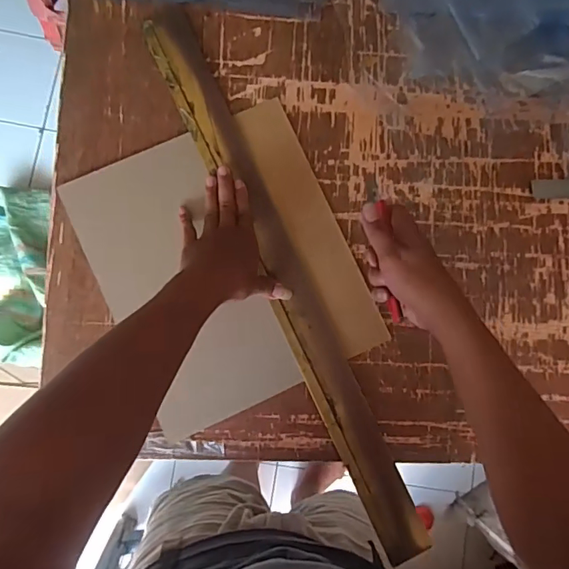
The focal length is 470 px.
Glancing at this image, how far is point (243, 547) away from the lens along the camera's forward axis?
544 mm

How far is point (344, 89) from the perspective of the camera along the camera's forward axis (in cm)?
62.4

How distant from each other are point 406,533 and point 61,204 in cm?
57.4

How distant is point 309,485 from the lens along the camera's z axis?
145.6 centimetres

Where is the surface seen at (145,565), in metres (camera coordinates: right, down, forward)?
(-0.165, 0.334, 0.561)

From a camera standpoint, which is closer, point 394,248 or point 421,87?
point 394,248

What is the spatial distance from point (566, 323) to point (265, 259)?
39.4cm

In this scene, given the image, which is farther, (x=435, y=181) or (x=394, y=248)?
(x=435, y=181)

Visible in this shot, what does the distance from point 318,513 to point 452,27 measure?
759mm

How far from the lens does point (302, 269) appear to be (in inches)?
23.11

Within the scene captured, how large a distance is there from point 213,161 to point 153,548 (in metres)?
0.489

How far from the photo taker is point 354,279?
23.19 inches

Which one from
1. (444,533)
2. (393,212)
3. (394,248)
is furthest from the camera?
(444,533)

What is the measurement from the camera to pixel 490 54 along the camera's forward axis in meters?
0.623

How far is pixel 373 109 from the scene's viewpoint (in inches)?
24.48

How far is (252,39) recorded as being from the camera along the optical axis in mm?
625

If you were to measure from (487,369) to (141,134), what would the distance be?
0.484 meters

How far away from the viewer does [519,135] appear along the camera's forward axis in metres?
0.629

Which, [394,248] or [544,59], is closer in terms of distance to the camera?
[394,248]

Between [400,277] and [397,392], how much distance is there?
195mm

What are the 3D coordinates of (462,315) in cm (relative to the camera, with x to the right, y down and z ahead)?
(16.0, 2.8, 42.5)

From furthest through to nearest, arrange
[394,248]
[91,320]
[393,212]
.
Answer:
[91,320] > [393,212] > [394,248]

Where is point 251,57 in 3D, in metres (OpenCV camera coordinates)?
(-0.043, -0.299, 0.623)
